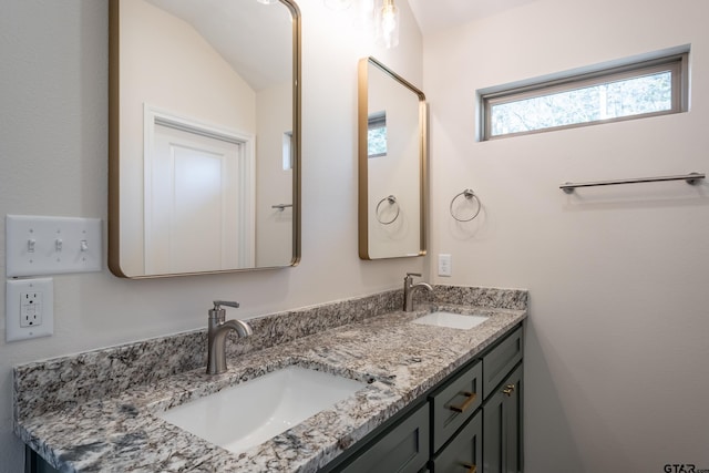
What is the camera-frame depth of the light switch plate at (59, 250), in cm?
80.2
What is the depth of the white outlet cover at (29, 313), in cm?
76.7
